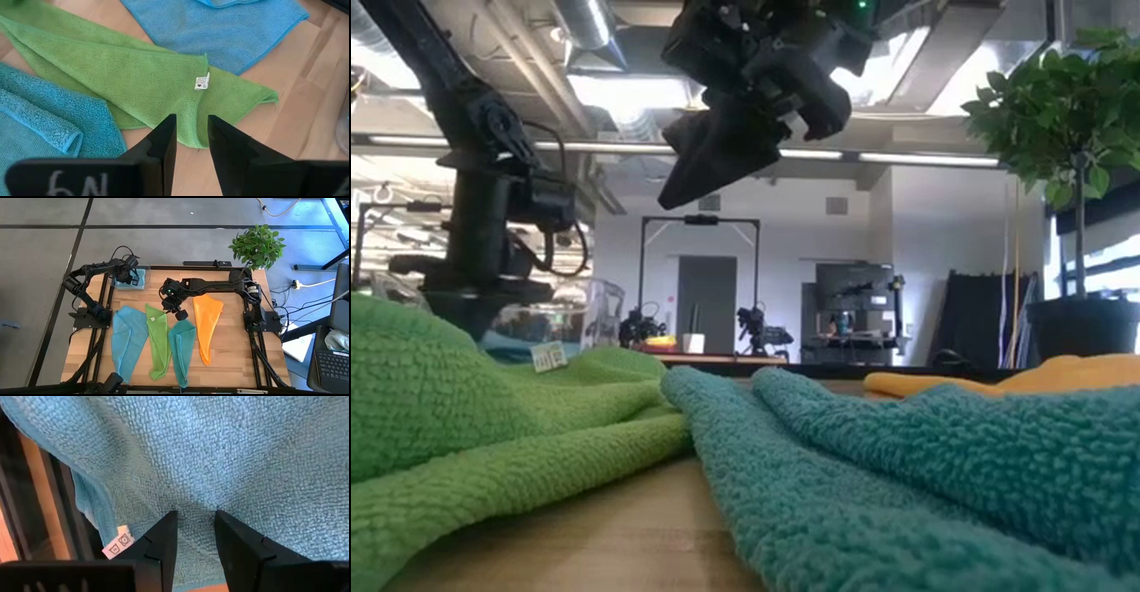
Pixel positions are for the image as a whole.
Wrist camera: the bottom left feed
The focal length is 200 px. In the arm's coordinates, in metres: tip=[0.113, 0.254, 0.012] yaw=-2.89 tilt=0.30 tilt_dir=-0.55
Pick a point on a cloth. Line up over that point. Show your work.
Cloth: at (193, 516)
Going straight down, the gripper lands at: (195, 521)
Gap right in the image ≈ -0.001 m
Gap up in the image ≈ 0.003 m
Image right, in the arm's axes = (cos(yaw), sin(yaw)) = (cos(-2.89), sin(-2.89)) = (-0.969, -0.249)
Image up, in the arm's axes = (-sin(yaw), cos(yaw)) = (0.249, -0.969)
Move = gap right × image right + gap up × image up = -0.001 × (-0.969, -0.249) + 0.003 × (0.249, -0.969) = (0.002, -0.003) m
Goal = tip + move = (0.113, 0.254) + (0.002, -0.003) = (0.115, 0.251) m
Length of the move = √(0.002² + (-0.003)²) = 0.004 m
Lined up to begin with (within 0.02 m)? 0.004 < 0.02, so yes
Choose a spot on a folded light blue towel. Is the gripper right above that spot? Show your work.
Folded light blue towel: at (190, 498)
Going straight down, the gripper lands at: (195, 521)
Gap right in the image ≈ -0.003 m
Gap up in the image ≈ 0.014 m
Image right, in the arm's axes = (cos(yaw), sin(yaw)) = (cos(-2.89), sin(-2.89)) = (-0.969, -0.249)
Image up, in the arm's axes = (-sin(yaw), cos(yaw)) = (0.249, -0.969)
Move = gap right × image right + gap up × image up = -0.003 × (-0.969, -0.249) + 0.014 × (0.249, -0.969) = (0.006, -0.013) m
Goal = tip + move = (0.113, 0.254) + (0.006, -0.013) = (0.119, 0.241) m
Length of the move = √(0.006² + (-0.013)²) = 0.014 m
Lined up (within 0.02 m)? 0.014 < 0.02, so yes
